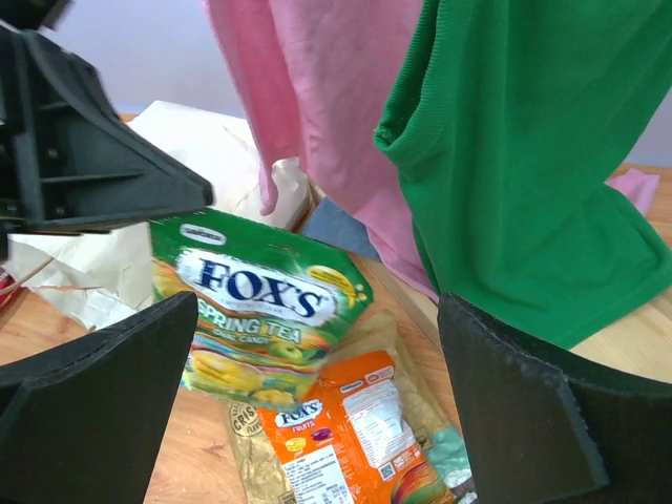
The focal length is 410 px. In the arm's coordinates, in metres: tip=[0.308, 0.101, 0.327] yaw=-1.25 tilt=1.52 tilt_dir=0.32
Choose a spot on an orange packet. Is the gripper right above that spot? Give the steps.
Orange packet: at (347, 448)
Where the gripper would land: (360, 449)
Error right in the picture ~ -0.012 m
Error up in the picture ~ 0.001 m
Picture right, in the arm's axes = (cos(yaw), sin(yaw)) = (cos(-1.25), sin(-1.25)) = (0.315, -0.949)
Picture up, in the arm's axes = (-sin(yaw), cos(yaw)) = (0.949, 0.315)
Move = error right * picture right + error up * picture up = -0.012 * (0.315, -0.949) + 0.001 * (0.949, 0.315) = (-0.003, 0.012) m
New position = tip + move = (0.308, 0.101) + (-0.003, 0.012) = (0.305, 0.113) m
Distance to move = sqrt((-0.003)**2 + 0.012**2) = 0.012 m
Lined up (within 0.02 m)? 0.012 < 0.02, so yes
